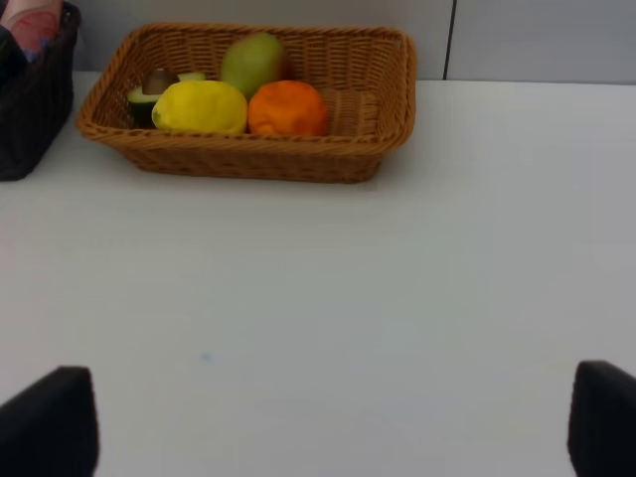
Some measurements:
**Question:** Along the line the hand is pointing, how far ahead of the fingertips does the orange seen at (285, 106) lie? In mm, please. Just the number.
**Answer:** 439

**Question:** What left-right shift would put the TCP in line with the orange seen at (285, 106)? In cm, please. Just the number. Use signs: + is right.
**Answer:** -3.0

